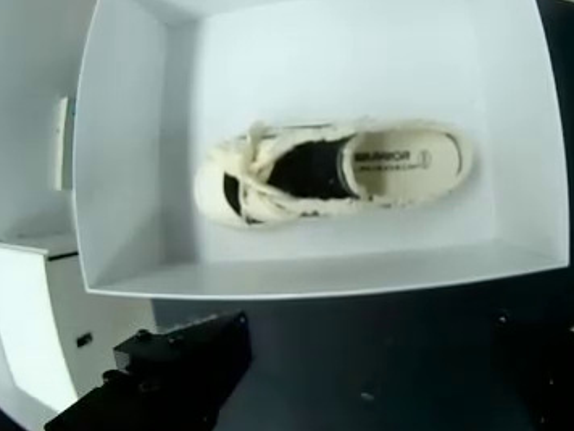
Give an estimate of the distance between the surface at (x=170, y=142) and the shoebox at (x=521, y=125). About 364 mm
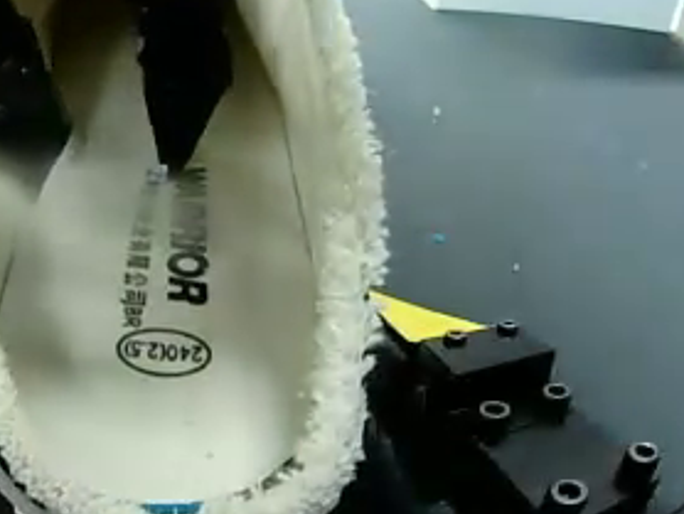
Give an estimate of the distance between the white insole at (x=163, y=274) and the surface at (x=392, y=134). About 122 mm
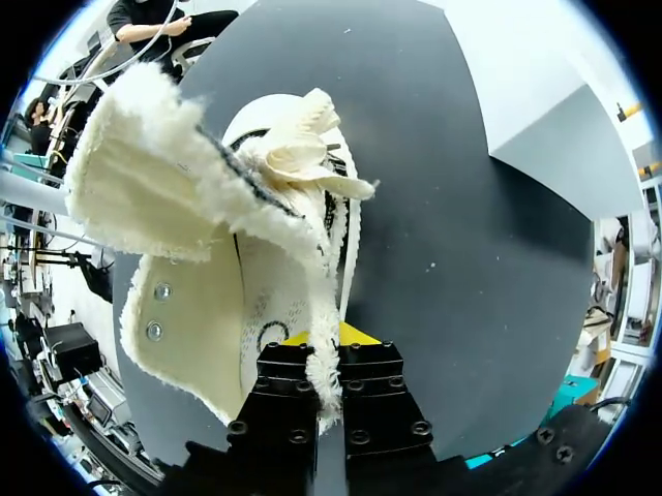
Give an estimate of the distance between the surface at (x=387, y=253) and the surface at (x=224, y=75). About 260 mm
